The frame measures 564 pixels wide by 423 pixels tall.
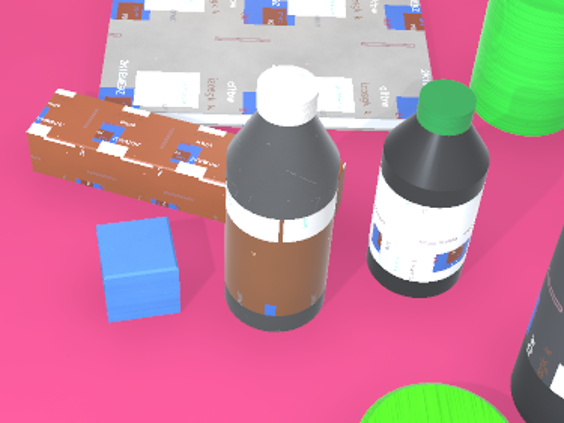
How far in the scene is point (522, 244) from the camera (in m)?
0.673

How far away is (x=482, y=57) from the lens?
0.732 metres

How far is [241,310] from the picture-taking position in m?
0.615

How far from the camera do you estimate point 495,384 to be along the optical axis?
59.9 cm

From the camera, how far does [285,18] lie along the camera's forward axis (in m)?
0.799

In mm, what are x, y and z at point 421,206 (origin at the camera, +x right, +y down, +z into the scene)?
(76, -2, 584)

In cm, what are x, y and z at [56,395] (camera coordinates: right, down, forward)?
(-12.0, 9.8, 58.3)

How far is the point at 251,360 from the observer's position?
60.3cm

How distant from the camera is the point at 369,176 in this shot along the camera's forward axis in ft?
2.321

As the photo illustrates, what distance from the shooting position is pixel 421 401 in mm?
548

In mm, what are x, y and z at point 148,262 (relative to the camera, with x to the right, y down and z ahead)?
(-73, 28, 596)

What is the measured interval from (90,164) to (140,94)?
8.2 centimetres

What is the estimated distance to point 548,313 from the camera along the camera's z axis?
1.742 ft
